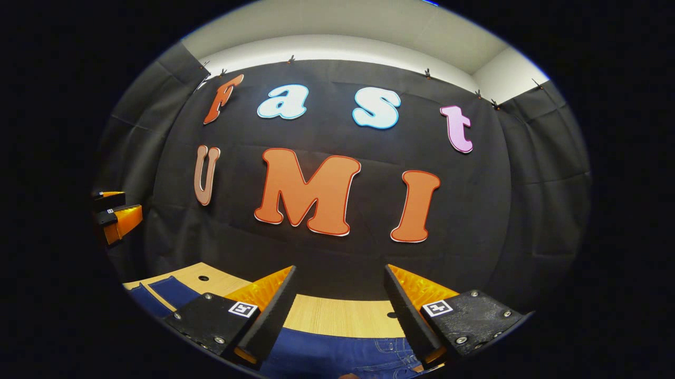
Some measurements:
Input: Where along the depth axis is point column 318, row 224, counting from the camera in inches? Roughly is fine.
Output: Looks like 22 in.
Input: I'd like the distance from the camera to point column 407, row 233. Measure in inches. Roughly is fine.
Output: It's roughly 22 in from the lens.
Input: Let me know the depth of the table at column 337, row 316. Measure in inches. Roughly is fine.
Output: Maybe 19 in.
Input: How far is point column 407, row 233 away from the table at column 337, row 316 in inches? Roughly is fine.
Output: I get 18 in.
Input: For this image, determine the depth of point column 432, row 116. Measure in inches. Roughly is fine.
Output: It's about 22 in away.
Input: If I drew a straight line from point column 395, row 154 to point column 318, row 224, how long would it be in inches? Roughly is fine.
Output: Straight line: 15 in.
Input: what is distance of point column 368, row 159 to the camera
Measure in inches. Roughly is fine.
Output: It's about 22 in away.
